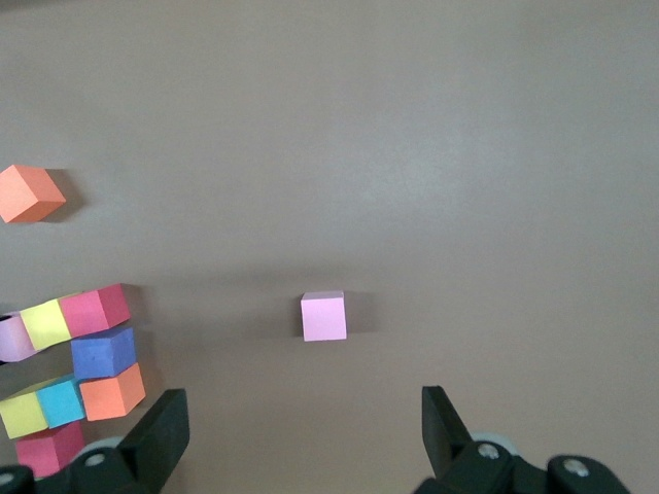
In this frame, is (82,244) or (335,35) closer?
(335,35)

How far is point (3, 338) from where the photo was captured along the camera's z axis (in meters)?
0.588

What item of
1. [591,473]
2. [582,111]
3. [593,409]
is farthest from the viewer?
[593,409]

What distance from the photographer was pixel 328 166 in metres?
0.600

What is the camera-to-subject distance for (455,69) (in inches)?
22.74

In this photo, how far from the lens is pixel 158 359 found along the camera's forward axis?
64.0 centimetres

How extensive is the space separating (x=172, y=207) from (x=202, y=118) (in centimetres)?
14.3

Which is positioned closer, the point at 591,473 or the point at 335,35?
the point at 591,473

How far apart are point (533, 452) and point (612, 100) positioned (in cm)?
54.6

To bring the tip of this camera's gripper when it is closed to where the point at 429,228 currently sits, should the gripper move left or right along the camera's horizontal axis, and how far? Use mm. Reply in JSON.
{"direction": "right", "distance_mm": 158}

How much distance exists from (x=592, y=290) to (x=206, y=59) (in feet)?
2.227

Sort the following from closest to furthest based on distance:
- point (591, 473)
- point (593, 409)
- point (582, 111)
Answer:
1. point (591, 473)
2. point (582, 111)
3. point (593, 409)

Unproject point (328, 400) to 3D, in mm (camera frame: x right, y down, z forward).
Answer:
(-5, 242, 632)

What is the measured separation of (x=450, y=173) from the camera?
592 mm

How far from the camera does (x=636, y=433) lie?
613 mm

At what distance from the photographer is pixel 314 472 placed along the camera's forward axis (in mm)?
643

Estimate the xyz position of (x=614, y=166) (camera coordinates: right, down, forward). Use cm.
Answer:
(41.4, -12.1, 57.8)

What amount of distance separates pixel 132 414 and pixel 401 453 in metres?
0.442

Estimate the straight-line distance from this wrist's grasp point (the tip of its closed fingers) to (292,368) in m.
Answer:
0.487

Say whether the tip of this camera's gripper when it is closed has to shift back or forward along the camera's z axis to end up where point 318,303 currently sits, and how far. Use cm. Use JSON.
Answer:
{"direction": "forward", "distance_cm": 39.3}

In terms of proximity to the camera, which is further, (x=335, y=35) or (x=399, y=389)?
(x=399, y=389)

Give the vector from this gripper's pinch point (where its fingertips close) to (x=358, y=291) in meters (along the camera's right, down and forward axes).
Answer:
(0.052, 0.007, 0.451)

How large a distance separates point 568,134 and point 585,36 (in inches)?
5.42

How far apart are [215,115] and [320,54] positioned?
0.182 meters

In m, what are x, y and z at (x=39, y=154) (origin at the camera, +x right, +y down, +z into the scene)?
(-0.459, -0.147, 0.620)

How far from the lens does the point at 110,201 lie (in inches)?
24.46

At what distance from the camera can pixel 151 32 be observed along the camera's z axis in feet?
1.953
